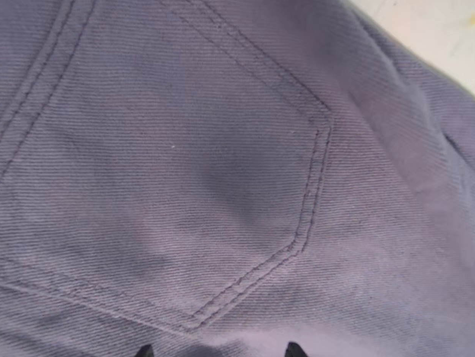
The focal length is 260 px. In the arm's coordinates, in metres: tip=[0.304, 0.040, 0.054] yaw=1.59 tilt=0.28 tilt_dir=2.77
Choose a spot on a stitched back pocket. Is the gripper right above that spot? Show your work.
Stitched back pocket: at (163, 163)
Where the gripper would land: (208, 292)
Gap right in the image ≈ -0.021 m
Gap up in the image ≈ 0.060 m
Image right, in the arm's axes = (cos(yaw), sin(yaw)) = (cos(1.59), sin(1.59)) = (-0.019, 1.000)
Image up, in the arm's axes = (-sin(yaw), cos(yaw)) = (-1.000, -0.019)
Move = gap right * image right + gap up * image up = -0.021 * (-0.019, 1.000) + 0.060 * (-1.000, -0.019) = (-0.060, -0.022) m
Goal = tip + move = (0.304, 0.040) + (-0.060, -0.022) = (0.244, 0.018) m
Distance to move = sqrt((-0.060)^2 + (-0.022)^2) = 0.064 m
Lined up (within 0.02 m)? 0.064 >= 0.02, so no
